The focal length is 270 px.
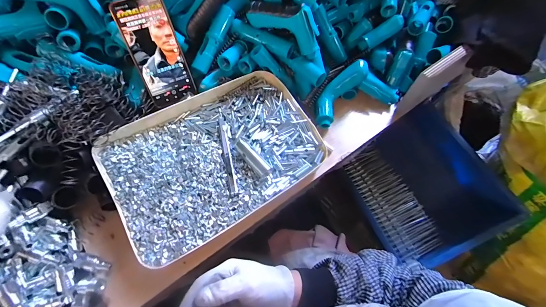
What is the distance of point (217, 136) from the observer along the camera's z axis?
0.46 metres

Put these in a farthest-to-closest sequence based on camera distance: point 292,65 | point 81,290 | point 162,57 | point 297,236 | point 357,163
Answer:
point 357,163
point 297,236
point 292,65
point 162,57
point 81,290

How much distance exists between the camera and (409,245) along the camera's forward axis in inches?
26.03

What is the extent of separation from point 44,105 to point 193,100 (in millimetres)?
207

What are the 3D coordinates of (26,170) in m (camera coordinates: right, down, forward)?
(-0.369, 0.025, 0.405)

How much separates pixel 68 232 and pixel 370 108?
57.2cm

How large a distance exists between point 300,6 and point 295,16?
19 mm

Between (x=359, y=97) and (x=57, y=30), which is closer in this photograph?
(x=57, y=30)

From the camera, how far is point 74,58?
43.1 cm

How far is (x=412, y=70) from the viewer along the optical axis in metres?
0.56

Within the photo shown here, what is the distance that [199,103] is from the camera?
0.48 m

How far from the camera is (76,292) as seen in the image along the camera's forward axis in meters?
0.38

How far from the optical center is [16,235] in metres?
0.38

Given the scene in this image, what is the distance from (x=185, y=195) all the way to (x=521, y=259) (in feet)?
2.50

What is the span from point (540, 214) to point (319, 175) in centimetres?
48.3

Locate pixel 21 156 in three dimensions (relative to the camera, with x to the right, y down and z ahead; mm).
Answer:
(-369, 5, 397)

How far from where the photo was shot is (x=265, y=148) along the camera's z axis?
0.45m

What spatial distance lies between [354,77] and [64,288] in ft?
1.86

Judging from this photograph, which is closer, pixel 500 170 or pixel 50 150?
pixel 50 150

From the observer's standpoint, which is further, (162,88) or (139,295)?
(162,88)

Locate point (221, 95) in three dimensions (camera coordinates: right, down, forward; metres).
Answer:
(-0.096, -0.107, 0.499)

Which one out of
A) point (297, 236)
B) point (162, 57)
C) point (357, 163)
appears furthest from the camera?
point (357, 163)

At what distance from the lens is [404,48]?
1.707 ft
